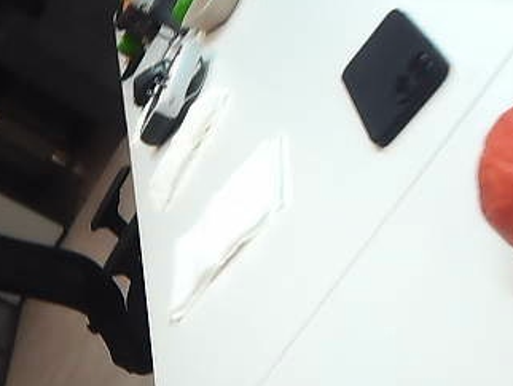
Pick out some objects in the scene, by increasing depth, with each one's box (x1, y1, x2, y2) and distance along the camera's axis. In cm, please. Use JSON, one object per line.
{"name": "black smartphone", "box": [343, 10, 449, 147], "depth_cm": 59.1}
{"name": "white napkin", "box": [170, 137, 285, 322], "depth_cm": 74.6}
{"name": "white napkin", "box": [150, 88, 229, 211], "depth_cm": 109.0}

